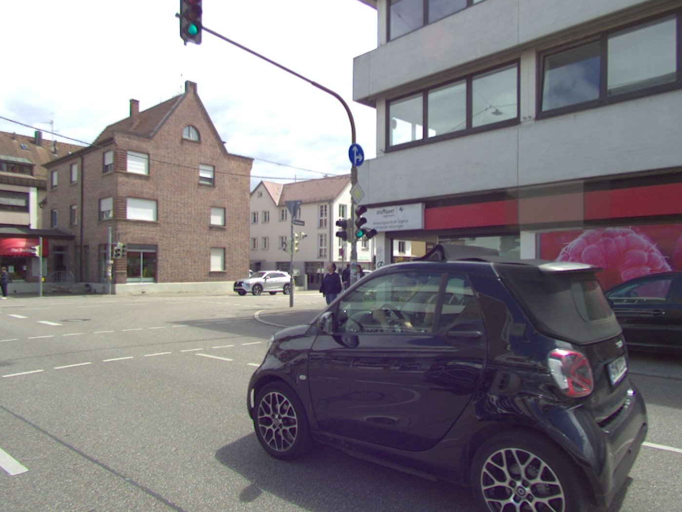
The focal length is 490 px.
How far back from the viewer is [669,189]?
1073cm

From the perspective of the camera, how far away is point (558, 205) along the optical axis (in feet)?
40.5

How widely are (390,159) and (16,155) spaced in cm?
4765

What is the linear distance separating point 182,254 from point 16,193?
23525 millimetres

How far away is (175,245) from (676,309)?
33.4m

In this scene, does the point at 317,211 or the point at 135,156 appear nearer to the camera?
the point at 135,156

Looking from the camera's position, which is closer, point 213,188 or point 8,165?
point 213,188

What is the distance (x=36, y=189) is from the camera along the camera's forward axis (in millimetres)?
46522

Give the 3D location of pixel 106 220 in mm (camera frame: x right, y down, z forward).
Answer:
(-15336, -2248, 31331)

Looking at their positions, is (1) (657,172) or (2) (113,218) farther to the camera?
(2) (113,218)

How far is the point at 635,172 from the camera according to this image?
11179 mm

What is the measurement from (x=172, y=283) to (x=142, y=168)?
764 centimetres

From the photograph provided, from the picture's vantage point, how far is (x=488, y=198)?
1408 cm

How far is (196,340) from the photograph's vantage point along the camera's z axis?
35.3 ft

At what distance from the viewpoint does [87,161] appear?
33.2 meters

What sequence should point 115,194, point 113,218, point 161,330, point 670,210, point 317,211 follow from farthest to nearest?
point 317,211 → point 113,218 → point 115,194 → point 161,330 → point 670,210

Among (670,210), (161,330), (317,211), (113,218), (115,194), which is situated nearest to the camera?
(670,210)

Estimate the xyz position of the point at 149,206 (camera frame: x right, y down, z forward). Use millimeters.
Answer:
(-12659, -3168, 31782)

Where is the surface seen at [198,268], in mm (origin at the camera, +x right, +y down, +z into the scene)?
(-10177, 884, 34311)

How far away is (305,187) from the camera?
1912 inches

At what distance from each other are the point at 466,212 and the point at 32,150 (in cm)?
5210

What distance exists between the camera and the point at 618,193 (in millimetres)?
11410

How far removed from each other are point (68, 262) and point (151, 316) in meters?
21.9
